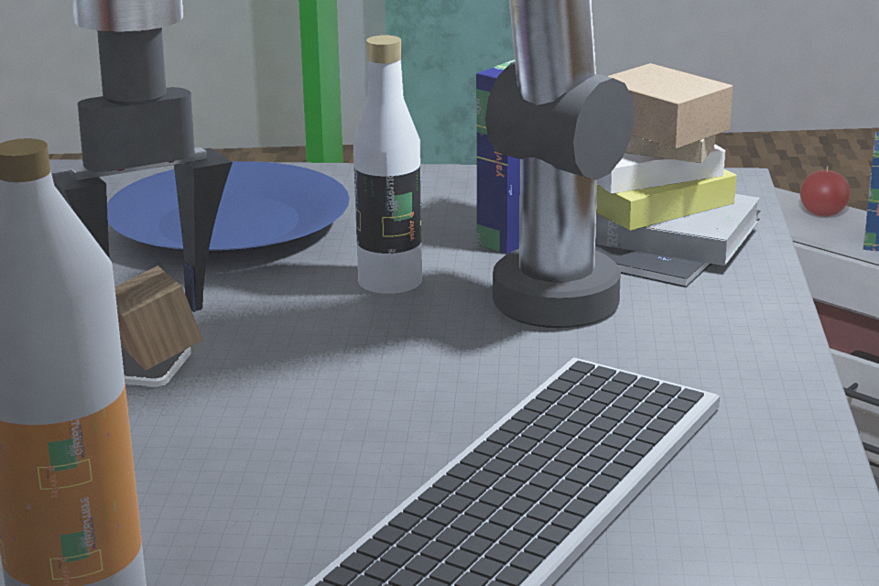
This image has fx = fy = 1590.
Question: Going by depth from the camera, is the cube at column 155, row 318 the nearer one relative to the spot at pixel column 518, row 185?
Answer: yes

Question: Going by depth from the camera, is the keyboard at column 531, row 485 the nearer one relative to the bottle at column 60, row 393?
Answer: no

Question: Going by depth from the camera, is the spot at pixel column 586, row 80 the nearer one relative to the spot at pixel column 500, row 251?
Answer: yes

